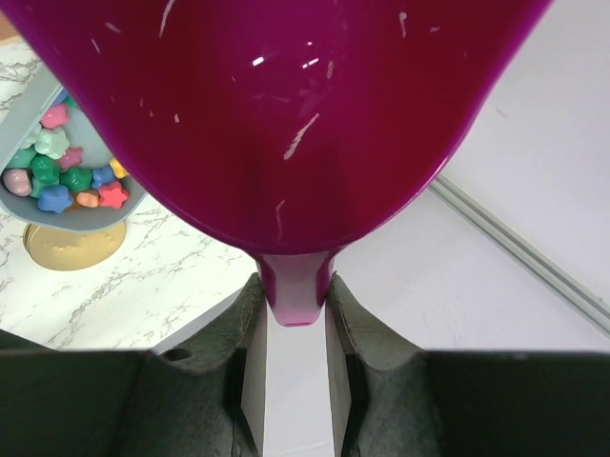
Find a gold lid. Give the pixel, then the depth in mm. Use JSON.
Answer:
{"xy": [71, 243], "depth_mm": 344}

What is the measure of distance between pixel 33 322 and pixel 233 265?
0.255m

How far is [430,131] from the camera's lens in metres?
0.065

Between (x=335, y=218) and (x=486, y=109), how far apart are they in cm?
62.9

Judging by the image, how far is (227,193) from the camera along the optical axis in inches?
3.04

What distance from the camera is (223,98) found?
7.4 centimetres

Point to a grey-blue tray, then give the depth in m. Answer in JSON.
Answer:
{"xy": [62, 171], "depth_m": 0.299}

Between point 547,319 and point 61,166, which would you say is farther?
point 547,319

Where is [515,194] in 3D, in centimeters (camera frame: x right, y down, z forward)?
(36.9, -6.1, 64.4)

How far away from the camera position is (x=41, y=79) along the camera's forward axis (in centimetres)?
24.2

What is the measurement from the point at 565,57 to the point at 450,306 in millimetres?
405

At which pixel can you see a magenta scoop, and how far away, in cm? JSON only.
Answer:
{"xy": [286, 114], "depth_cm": 7.7}

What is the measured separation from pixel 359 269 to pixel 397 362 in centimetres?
64.4

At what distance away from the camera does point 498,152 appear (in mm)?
626

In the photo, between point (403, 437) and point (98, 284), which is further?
point (98, 284)

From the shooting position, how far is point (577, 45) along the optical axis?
1.453 ft

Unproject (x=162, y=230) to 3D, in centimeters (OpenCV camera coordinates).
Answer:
(-16.1, 0.2, 42.4)

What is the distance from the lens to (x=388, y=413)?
0.177ft

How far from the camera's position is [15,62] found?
0.238 meters

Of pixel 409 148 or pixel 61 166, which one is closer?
pixel 409 148
